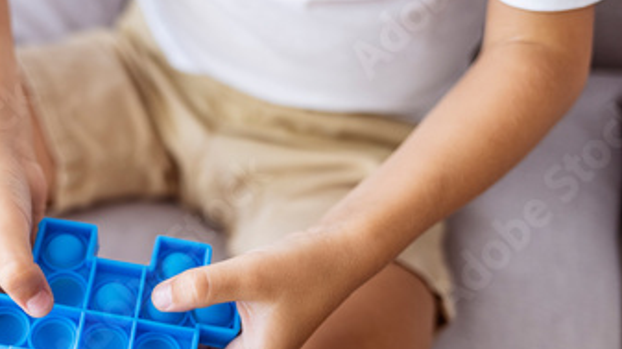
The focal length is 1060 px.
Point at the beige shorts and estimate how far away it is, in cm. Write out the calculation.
Position in the image: (203, 144)
Edge pixels: (23, 71), (440, 229)
Span in pixels = sqrt((440 - 23)^2 + (229 - 71)^2) = 446 px
True span ≈ 24.7 cm
Depth = focal length * true span / span in pixels = 1060 * 24.7 / 446 = 58.7 cm
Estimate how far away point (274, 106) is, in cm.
58.4
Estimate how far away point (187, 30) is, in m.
0.594
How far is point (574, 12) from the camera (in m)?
0.492
